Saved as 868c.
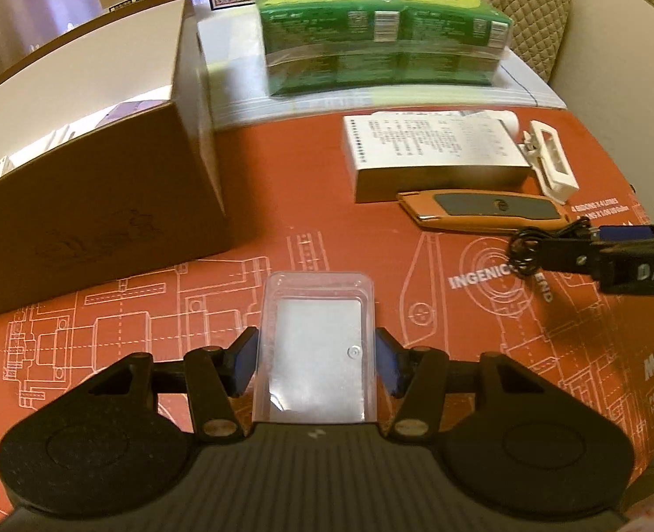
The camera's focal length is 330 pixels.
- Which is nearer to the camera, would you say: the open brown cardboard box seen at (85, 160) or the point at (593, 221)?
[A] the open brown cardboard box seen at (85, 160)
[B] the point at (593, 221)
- A
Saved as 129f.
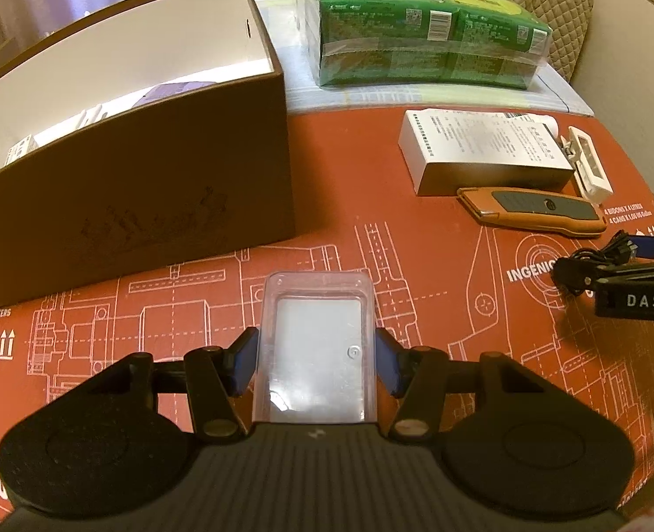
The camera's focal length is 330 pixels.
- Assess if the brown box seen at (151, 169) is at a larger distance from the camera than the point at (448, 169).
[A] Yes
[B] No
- B
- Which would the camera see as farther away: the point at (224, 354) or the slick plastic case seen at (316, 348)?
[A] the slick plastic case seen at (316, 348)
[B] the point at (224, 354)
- A
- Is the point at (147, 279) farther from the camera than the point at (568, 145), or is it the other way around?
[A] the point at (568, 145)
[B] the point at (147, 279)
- A
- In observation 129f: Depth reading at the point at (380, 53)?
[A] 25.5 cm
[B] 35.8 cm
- A
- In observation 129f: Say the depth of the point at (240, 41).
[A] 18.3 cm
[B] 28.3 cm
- B
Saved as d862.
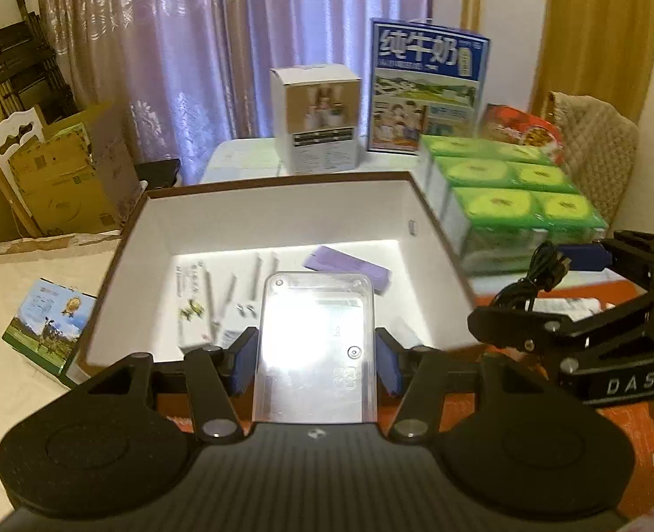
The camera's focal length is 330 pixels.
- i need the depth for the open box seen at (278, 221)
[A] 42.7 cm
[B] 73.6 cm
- A
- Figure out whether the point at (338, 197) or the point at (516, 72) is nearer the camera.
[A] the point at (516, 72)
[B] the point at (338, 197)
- B
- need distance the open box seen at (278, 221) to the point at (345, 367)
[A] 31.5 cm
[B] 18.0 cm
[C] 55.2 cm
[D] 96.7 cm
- A
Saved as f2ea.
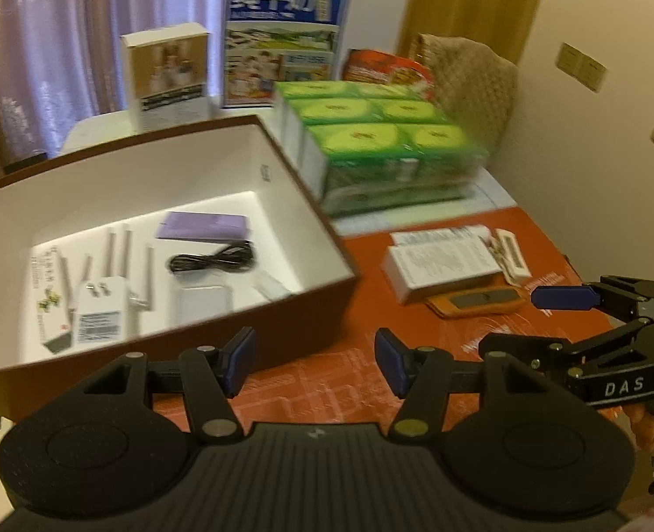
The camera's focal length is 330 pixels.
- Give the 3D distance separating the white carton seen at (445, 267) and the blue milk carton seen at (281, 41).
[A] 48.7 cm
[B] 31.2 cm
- A
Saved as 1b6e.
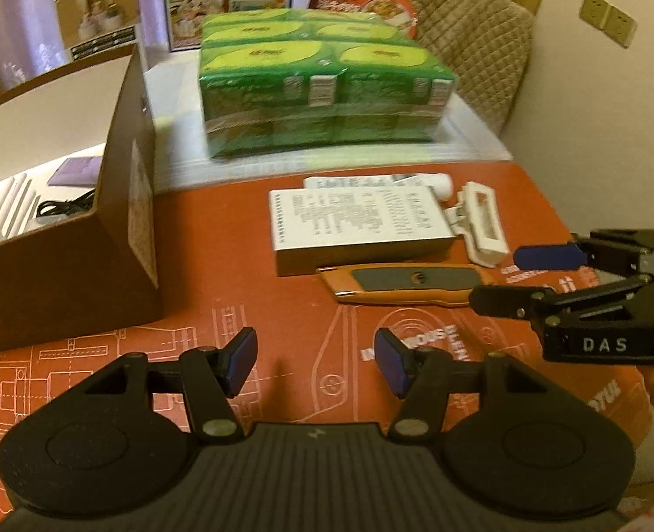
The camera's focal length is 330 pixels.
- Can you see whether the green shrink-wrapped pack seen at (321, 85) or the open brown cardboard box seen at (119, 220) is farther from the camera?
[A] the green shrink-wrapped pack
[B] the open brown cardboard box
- A
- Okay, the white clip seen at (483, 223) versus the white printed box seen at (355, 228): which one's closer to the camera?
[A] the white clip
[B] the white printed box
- B
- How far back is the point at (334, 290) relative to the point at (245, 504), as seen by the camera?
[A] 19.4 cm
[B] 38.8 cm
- A
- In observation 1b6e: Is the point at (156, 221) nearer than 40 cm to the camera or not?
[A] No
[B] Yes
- B
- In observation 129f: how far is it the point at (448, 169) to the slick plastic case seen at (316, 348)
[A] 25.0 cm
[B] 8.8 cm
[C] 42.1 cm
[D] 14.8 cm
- D
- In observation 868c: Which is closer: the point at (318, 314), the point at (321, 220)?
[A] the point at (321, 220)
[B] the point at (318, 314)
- B
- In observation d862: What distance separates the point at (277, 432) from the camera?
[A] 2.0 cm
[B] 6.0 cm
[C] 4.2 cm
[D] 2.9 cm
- B
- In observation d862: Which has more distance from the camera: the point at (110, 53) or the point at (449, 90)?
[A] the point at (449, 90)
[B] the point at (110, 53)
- B
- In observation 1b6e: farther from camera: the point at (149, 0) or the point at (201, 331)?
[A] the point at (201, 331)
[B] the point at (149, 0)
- B
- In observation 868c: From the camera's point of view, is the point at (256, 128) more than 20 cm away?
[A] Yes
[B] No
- A
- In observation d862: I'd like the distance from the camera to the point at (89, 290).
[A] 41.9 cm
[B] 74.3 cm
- B
